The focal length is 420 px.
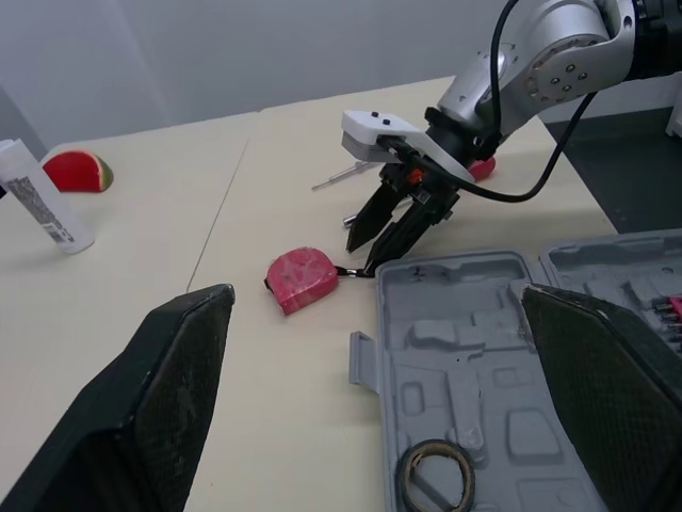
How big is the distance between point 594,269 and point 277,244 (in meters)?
0.277

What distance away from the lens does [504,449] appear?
23.4cm

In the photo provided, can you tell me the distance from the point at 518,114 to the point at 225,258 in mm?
293

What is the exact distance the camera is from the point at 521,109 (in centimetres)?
29.7

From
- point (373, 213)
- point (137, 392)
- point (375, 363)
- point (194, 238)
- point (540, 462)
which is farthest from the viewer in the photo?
point (194, 238)

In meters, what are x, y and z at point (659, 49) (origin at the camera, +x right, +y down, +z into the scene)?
(0.198, -0.132, 0.257)

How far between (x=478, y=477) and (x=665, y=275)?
0.661ft

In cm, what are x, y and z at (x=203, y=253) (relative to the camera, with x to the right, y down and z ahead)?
(-14.7, -0.6, 43.2)

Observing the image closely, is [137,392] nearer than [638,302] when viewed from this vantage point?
Yes

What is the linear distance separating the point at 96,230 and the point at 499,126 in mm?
474

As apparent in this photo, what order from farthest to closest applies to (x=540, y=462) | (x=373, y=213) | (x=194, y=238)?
(x=194, y=238), (x=373, y=213), (x=540, y=462)

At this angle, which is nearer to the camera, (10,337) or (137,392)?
(137,392)

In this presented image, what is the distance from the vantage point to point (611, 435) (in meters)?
0.070

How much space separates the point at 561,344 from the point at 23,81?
3.693 feet

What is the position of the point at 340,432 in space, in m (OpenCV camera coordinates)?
(-0.002, 0.110, 0.262)

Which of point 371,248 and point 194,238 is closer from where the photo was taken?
point 371,248

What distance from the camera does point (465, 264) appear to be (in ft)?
1.073

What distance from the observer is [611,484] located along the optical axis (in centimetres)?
7.0

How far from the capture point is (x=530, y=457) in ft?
0.750

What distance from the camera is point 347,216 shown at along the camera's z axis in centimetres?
42.6

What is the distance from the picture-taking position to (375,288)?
349 millimetres

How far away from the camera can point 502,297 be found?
30.9 centimetres

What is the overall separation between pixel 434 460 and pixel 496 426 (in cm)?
4.3
